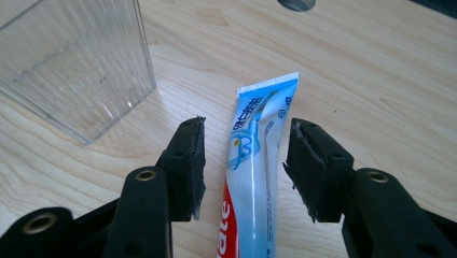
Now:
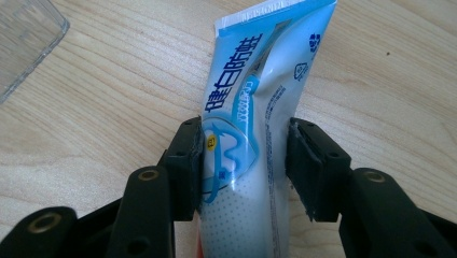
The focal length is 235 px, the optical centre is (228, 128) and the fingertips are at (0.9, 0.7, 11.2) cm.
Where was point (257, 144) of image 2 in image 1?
[259, 143]
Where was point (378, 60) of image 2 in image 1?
[329, 114]
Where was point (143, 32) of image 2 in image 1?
[196, 91]
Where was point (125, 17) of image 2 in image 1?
[187, 84]
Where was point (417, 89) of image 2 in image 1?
[353, 132]
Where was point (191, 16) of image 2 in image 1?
[223, 85]
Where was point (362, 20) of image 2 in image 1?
[320, 93]
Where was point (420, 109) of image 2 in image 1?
[356, 143]
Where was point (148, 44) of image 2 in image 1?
[198, 98]
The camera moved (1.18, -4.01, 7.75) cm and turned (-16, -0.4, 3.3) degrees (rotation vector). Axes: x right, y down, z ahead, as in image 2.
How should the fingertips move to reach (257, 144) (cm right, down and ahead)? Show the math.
Same point in image 1: (259, 143)
Lens distortion: small
Without the rotation = (259, 143) rotated by (16, 0.4, -3.3) degrees = (260, 75)
Disparity in y = 75 - 144 = -69 px
Pixels from centre = 75 - 128 = -53 px
Depth = (focal length × move down - pixels from centre × move ahead) / disparity = (235 × (-4.01) - (-53) × 7.75) / (-69) = (-942.35 - (-410.75)) / (-69) = -531.6 / (-69) = 7.7 cm
Right of the camera = (x - centre x) × depth / focal length = (257 - 228) × 7.7 / 235 = 1.0 cm
Down from the camera = (y - centre y) × depth / focal length = (144 - 128) × 7.7 / 235 = 0.5 cm
From the fingertips = (right, down, depth) - fingertips = (1.0, 0.5, 7.7) - (0.9, 0.7, 11.2) = (0.1, -0.2, -3.5) cm
Between the fingers? maybe
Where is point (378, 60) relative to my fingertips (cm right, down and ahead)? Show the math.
Same point in image 1: (329, 114)
Lens distortion: small
Without the rotation = (329, 114) rotated by (16, 0.4, -3.3) degrees = (334, 39)
Disparity in x = 334 - 378 = -44 px
Pixels from centre = 334 - 228 = 106 px
Depth = (focal length × move right - pixels from centre × move ahead) / disparity = (235 × 1.18 - 106 × 7.75) / (-44) = (277.3 - 821.5) / (-44) = -544.2 / (-44) = 12.4 cm
Right of the camera = (x - centre x) × depth / focal length = (378 - 228) × 12.4 / 235 = 7.9 cm
Down from the camera = (y - centre y) × depth / focal length = (60 - 128) × 12.4 / 235 = -3.6 cm
From the fingertips = (right, down, depth) - fingertips = (7.9, -3.6, 12.4) - (0.9, 0.7, 11.2) = (7.0, -4.3, 1.2) cm
Between the fingers? no
